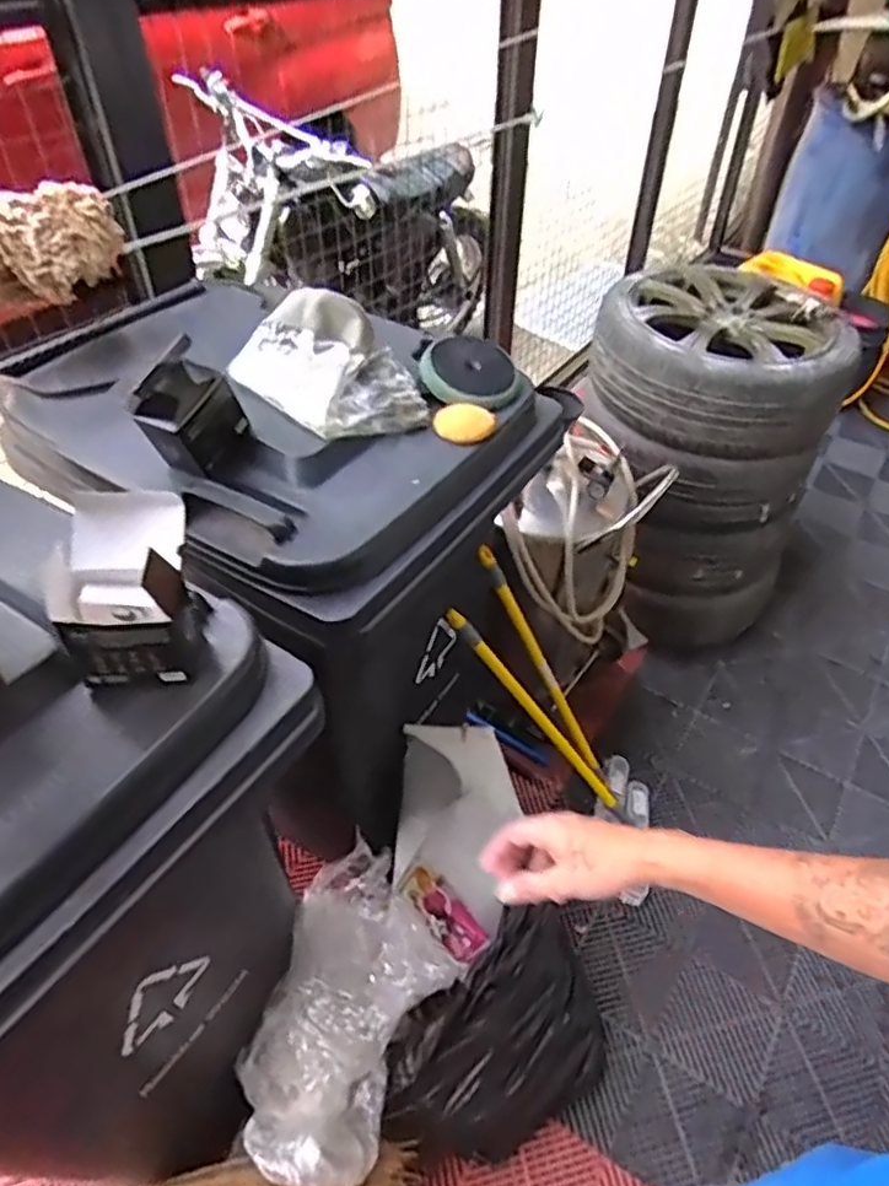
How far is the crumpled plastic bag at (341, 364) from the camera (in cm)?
94.6
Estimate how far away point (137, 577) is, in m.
0.593
